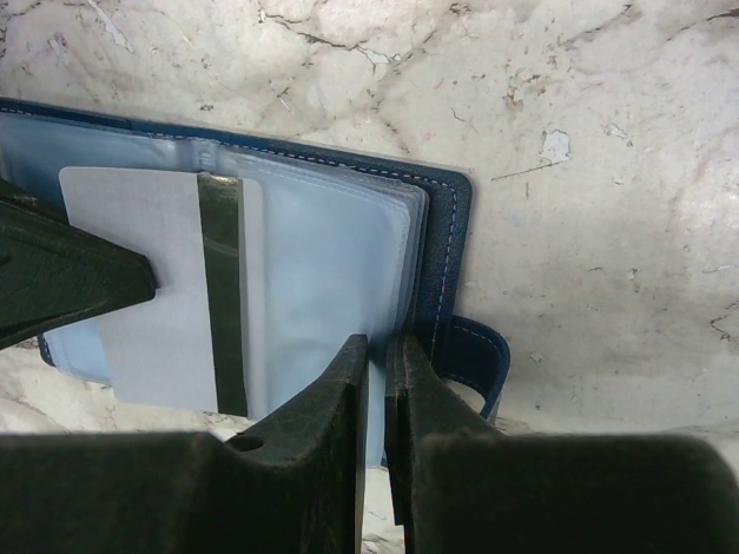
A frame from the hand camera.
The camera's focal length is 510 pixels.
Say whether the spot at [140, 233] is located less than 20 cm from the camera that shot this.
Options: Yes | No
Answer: Yes
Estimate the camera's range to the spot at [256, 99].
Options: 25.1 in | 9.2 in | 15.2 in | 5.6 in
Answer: 5.6 in
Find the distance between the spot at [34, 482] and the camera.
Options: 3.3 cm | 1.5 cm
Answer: 3.3 cm
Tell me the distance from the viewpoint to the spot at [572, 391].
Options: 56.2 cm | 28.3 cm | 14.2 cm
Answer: 14.2 cm
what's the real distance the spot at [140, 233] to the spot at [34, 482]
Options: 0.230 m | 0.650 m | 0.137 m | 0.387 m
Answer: 0.137 m
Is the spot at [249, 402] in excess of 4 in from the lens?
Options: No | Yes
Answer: Yes
